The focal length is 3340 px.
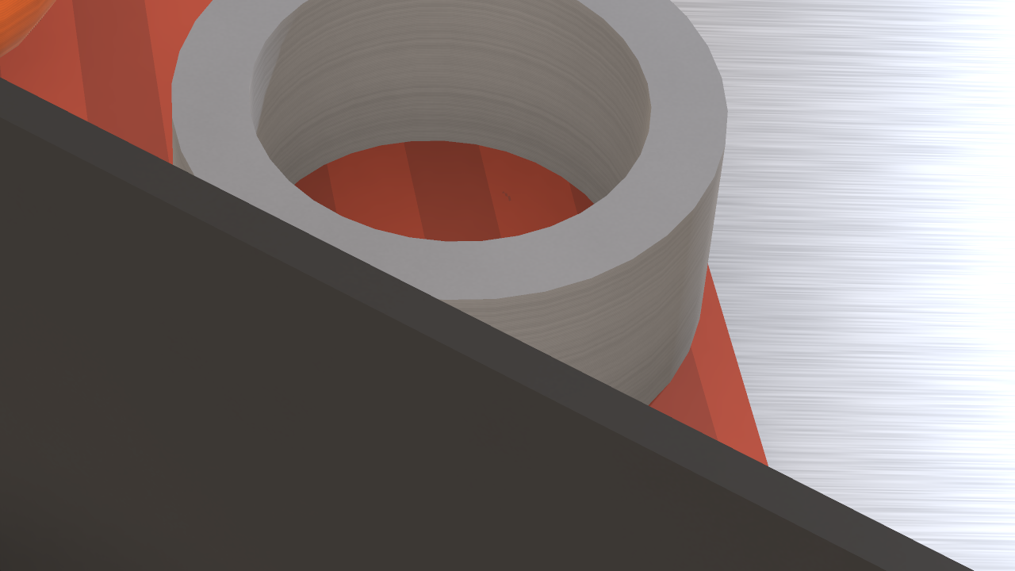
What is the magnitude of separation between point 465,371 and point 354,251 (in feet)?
0.376

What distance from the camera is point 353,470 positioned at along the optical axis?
521 mm

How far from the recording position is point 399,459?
0.513 metres

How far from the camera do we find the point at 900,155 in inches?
27.51

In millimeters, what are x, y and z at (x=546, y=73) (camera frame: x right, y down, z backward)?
(8, -43, -669)

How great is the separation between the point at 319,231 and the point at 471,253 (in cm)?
2.8

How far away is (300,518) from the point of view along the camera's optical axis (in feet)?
1.765

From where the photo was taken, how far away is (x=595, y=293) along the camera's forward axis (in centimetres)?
60.4

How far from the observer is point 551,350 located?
609mm

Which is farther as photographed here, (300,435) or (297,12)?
(297,12)

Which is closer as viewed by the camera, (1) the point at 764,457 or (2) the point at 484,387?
(2) the point at 484,387

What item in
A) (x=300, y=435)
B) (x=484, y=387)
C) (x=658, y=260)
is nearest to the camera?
(x=484, y=387)

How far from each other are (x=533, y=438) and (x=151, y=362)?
2.98 inches

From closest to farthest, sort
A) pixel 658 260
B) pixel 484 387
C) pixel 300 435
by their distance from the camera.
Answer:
1. pixel 484 387
2. pixel 300 435
3. pixel 658 260

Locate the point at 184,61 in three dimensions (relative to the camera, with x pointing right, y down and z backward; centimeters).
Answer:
(-6.1, -4.2, -63.2)

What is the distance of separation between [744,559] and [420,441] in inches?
2.22

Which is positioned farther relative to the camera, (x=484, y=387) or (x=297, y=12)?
(x=297, y=12)

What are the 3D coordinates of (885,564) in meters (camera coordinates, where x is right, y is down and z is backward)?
(0.053, 0.039, -0.465)

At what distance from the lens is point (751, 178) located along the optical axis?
691 mm

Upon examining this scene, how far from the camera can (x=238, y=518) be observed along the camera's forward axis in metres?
0.548

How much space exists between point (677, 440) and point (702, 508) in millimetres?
10

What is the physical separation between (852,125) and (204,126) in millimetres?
154

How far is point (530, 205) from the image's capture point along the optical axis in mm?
679
